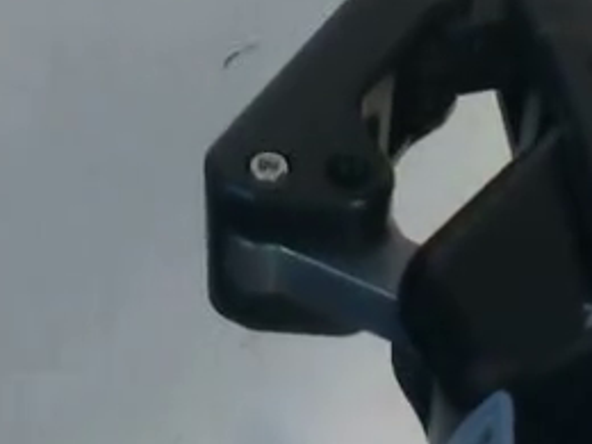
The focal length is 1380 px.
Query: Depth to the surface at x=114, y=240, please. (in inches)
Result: 20 inches.
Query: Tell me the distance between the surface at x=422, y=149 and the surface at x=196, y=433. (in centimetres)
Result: 16 centimetres.
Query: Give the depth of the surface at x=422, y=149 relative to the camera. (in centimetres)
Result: 48 centimetres.
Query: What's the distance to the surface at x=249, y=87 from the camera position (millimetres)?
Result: 473 millimetres.
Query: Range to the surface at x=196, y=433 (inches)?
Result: 22 inches.
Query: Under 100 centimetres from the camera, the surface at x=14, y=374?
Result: Yes.
